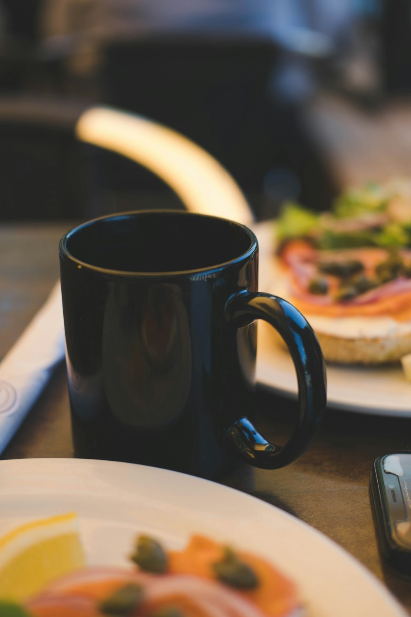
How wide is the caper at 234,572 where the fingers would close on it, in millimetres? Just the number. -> 9
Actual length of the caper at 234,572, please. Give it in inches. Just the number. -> 0.6
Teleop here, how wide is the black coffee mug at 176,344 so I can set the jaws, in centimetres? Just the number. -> 9.1
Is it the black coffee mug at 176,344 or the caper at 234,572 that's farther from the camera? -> black coffee mug
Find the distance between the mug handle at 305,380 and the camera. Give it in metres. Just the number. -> 0.362
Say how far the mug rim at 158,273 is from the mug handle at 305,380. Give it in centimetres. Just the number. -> 7.0
